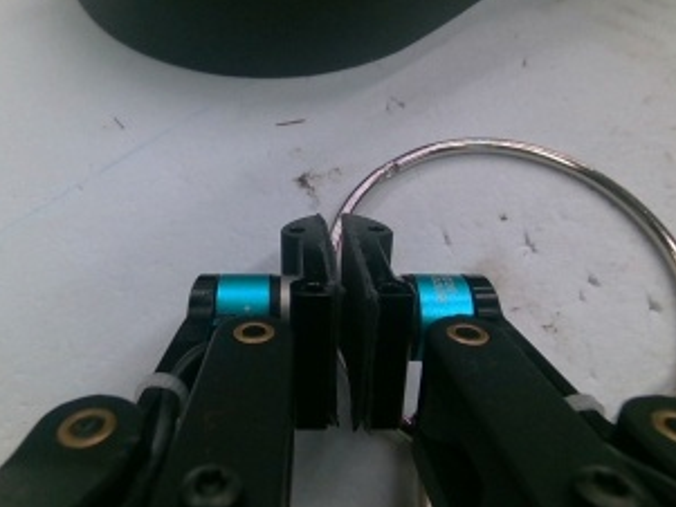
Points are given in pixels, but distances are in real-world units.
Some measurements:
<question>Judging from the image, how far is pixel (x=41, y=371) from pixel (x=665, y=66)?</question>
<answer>Roughly 0.201 m in a straight line.</answer>
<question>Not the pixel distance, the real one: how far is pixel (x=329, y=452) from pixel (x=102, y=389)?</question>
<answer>Somewhere around 0.050 m.</answer>
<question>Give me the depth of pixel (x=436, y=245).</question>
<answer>About 0.125 m.</answer>
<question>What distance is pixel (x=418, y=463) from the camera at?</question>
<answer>Roughly 0.079 m.</answer>
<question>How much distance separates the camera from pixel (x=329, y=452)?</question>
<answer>It's about 0.098 m away.</answer>
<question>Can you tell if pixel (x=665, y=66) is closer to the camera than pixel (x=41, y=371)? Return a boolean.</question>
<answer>false</answer>
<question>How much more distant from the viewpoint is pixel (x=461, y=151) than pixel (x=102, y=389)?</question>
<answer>Roughly 0.041 m farther from the camera.</answer>
